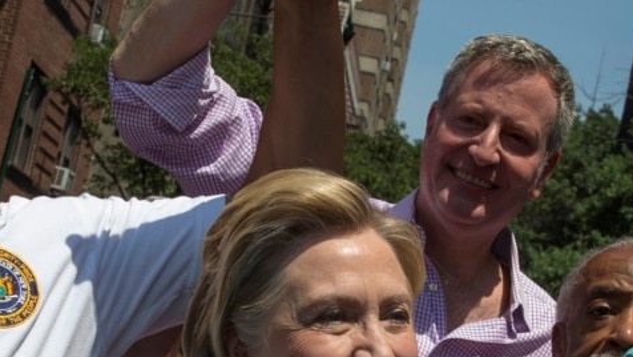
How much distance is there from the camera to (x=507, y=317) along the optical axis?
3823 mm

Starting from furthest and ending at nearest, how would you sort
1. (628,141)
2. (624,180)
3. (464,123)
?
(628,141), (624,180), (464,123)

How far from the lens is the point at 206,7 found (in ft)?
10.9

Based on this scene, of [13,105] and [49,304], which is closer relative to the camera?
[49,304]

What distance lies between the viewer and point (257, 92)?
24.4m

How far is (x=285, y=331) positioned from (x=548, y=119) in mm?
1332

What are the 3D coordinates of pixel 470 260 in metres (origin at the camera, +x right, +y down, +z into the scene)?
(0.40, 0.21, 3.89)

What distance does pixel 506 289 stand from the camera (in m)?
3.95

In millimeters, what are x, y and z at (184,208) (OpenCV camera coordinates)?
(-287, 65, 3324)

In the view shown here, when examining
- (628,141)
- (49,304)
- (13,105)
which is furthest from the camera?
(628,141)

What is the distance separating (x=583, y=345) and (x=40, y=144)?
21488mm

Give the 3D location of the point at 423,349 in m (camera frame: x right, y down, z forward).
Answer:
(0.26, 0.41, 3.65)

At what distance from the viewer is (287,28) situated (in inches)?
130

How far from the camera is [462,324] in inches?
149

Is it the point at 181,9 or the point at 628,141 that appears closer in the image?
the point at 181,9

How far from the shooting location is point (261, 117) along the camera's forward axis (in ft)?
12.3

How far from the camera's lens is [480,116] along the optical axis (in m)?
3.80

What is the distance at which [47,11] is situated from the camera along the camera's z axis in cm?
2354

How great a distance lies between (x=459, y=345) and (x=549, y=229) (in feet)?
82.9

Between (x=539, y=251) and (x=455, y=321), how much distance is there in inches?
931

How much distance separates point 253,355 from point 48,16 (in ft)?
70.0

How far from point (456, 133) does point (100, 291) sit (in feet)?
3.60

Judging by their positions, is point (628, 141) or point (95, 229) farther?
point (628, 141)
